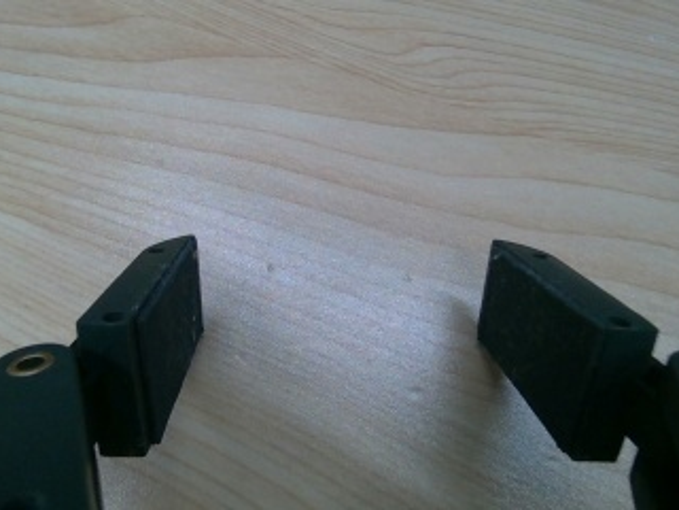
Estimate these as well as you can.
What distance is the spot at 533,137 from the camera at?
13.7 cm
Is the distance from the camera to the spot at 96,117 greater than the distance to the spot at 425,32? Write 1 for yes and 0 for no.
0
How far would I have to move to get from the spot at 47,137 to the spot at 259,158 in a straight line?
6.2 cm
